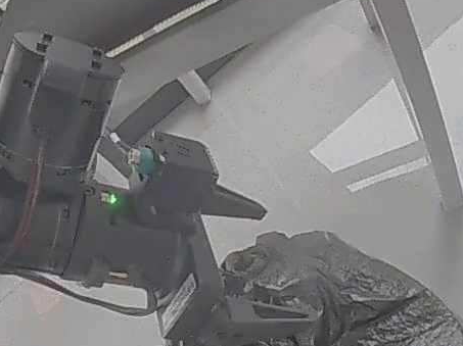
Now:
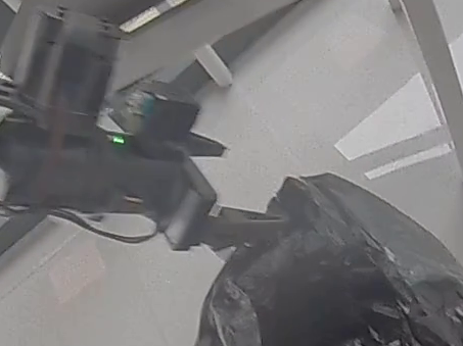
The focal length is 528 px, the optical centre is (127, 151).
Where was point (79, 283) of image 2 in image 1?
[57, 299]
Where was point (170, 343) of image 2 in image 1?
out of view
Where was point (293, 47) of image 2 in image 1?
[271, 61]
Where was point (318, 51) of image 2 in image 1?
[295, 66]
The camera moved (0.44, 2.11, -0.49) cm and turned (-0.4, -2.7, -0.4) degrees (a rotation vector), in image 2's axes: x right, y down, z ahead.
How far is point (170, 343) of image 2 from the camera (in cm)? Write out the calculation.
Same point in image 1: out of view, so can't triangulate
Estimated depth ≈ 70.6 cm
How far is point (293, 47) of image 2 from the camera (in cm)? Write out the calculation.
Same point in image 1: (271, 61)
Lens distortion: too large to triangulate
Estimated depth ≈ 90.1 cm
